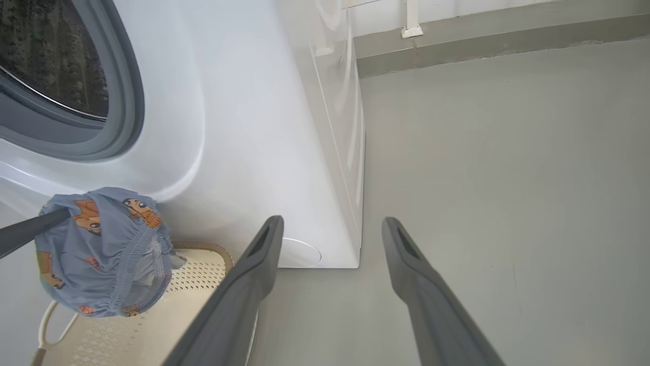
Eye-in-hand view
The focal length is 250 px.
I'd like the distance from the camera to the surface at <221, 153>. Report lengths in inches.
9.4
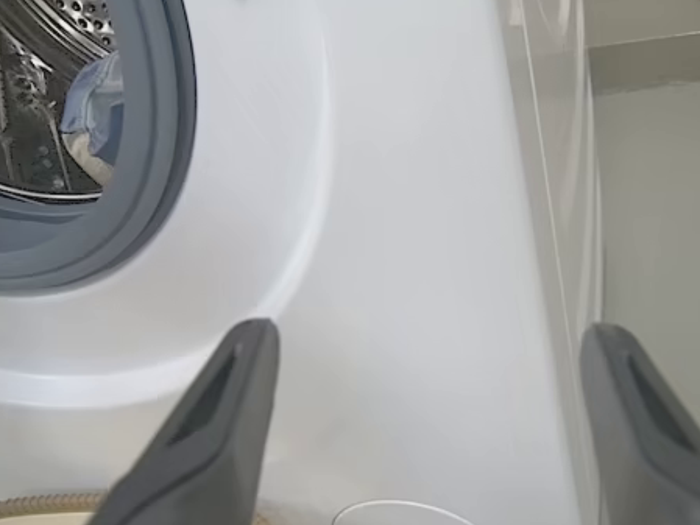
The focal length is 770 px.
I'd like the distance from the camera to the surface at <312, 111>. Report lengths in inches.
12.1
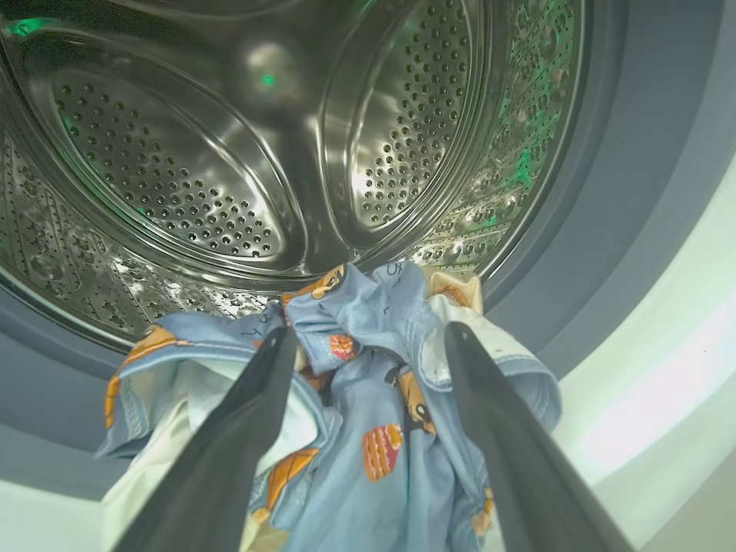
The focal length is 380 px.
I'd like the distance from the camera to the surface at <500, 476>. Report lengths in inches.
2.6
